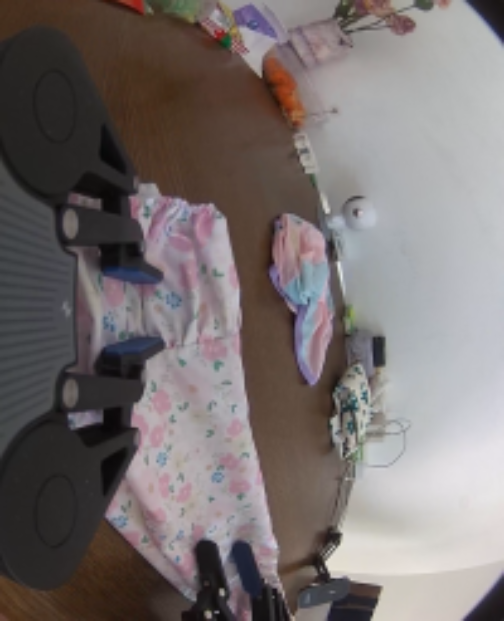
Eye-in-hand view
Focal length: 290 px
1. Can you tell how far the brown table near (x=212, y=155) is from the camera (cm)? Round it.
27
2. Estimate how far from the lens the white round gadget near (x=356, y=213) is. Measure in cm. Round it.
54
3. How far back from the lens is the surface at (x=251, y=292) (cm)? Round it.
29
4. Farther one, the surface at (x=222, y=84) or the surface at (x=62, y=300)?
surface at (x=222, y=84)
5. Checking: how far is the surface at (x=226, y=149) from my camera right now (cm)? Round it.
30
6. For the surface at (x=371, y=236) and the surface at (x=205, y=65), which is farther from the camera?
surface at (x=371, y=236)
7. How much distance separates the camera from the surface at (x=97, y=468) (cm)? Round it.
6
